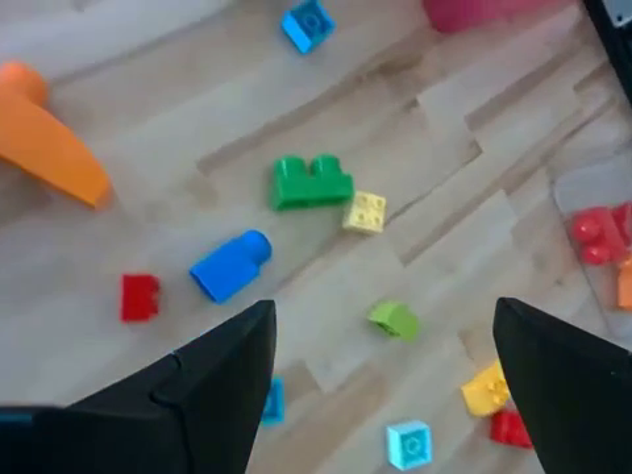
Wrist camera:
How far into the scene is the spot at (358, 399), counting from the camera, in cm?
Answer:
37.2
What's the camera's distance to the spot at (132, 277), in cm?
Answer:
29.5
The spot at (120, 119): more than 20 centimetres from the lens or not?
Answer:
Yep.
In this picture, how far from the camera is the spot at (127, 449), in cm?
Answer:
4.9
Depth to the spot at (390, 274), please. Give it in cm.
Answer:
39.5
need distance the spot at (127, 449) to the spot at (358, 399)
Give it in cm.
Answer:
35.0
